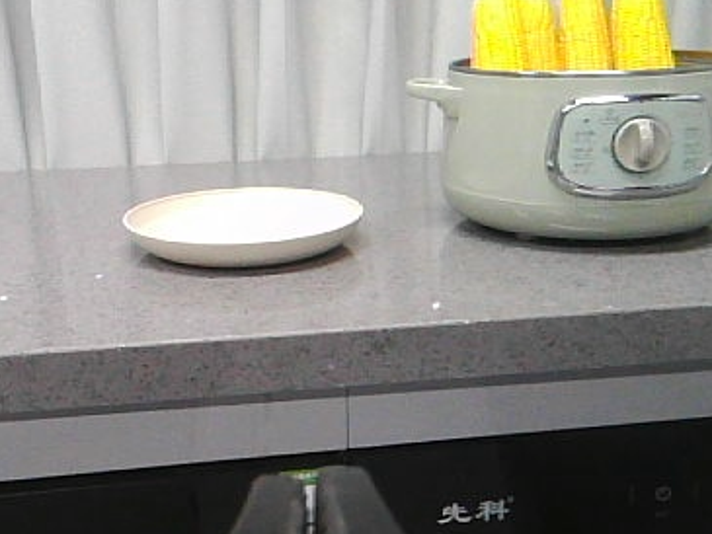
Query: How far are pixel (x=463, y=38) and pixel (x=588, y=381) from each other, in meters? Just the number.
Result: 0.659
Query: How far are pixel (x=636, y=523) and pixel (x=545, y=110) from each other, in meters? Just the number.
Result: 0.305
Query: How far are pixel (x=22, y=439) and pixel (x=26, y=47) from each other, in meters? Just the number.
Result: 0.683
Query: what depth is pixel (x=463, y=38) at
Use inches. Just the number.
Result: 47.3
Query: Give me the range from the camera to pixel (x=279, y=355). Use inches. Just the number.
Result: 23.5
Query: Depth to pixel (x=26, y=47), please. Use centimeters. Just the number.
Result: 113.4
